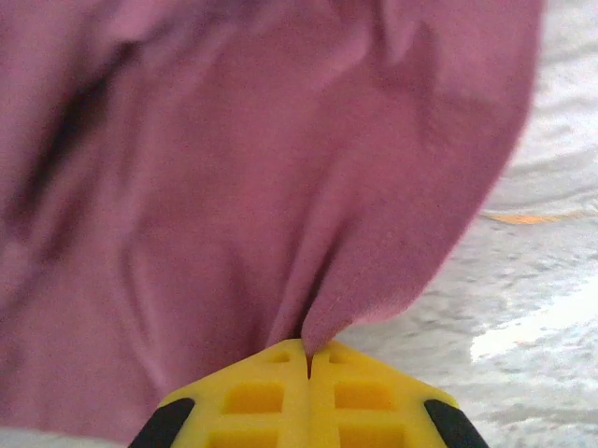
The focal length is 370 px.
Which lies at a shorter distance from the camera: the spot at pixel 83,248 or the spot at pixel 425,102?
The spot at pixel 425,102 is nearer.
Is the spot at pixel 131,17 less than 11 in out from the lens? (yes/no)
Yes.
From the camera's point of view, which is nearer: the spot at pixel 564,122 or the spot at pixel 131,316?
It's the spot at pixel 564,122.
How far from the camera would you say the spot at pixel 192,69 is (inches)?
Estimated at 4 in.
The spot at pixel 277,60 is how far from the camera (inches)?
4 in from the camera.
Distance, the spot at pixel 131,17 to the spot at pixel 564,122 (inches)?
Just about 5 in.
